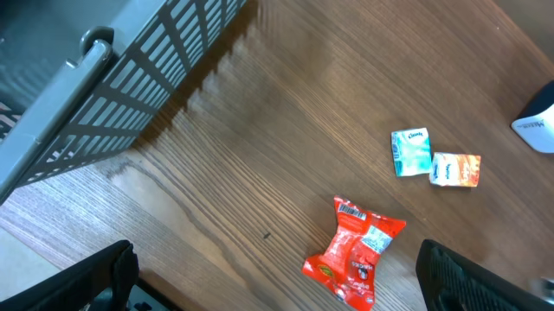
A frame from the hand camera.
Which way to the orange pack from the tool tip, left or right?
right

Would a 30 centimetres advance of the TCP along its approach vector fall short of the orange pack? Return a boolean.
False

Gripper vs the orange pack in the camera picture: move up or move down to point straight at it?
down

